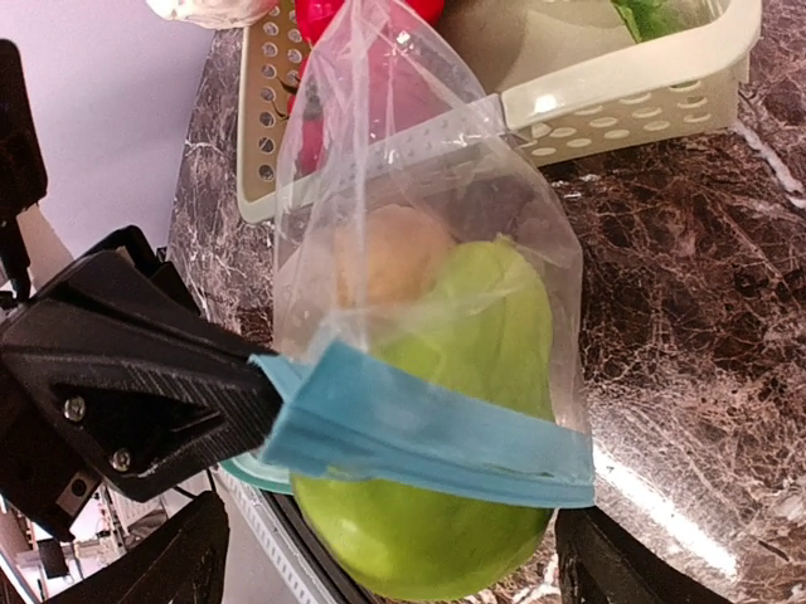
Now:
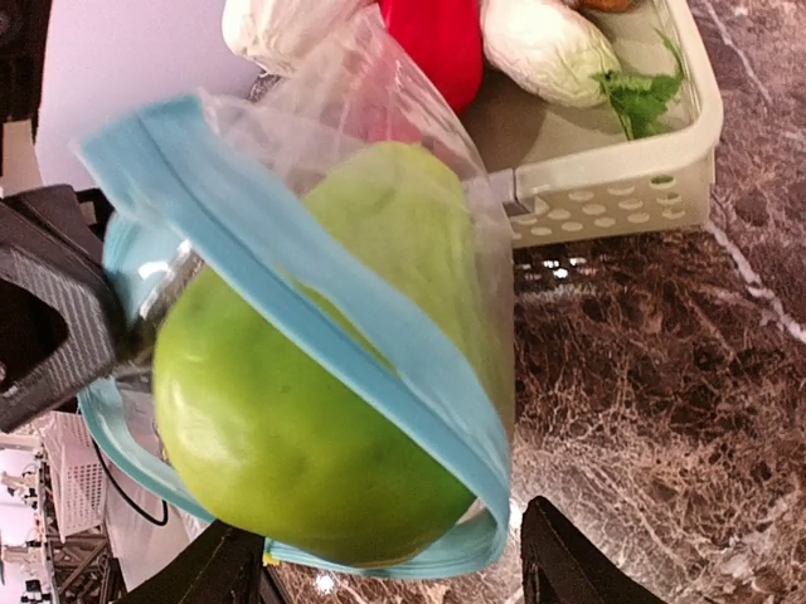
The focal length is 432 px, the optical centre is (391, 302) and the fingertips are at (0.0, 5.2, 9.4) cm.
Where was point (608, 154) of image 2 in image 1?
[616, 62]
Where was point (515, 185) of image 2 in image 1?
[504, 114]
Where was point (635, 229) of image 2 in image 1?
[653, 138]
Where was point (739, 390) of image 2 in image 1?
[788, 317]
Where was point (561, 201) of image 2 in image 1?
[564, 120]
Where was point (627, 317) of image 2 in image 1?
[655, 239]
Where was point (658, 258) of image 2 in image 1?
[682, 168]
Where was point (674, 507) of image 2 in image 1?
[723, 449]
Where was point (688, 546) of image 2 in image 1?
[740, 489]
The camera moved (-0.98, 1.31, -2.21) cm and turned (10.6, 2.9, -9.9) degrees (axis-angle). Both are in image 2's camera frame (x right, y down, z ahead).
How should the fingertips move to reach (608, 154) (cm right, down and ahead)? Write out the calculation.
Match in image 1: (616, 62)
Lens distortion: too large to triangulate
Depth ≈ 10.2 cm
Right of the camera ≈ 5.9 cm
Down from the camera ≈ -4.0 cm
Offset = (right, down, depth) - fingertips = (5.9, -4.0, 10.2) - (0.0, 5.2, 9.4) = (5.9, -9.2, 0.8) cm
Between the fingers? no
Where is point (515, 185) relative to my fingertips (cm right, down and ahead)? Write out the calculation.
Match in image 1: (504, 114)
Lens distortion: too large to triangulate
Depth ≈ 12.2 cm
Right of the camera ≈ 3.7 cm
Down from the camera ≈ -3.5 cm
Offset = (right, down, depth) - fingertips = (3.7, -3.5, 12.2) - (0.0, 5.2, 9.4) = (3.7, -8.7, 2.8) cm
Between the fingers? no
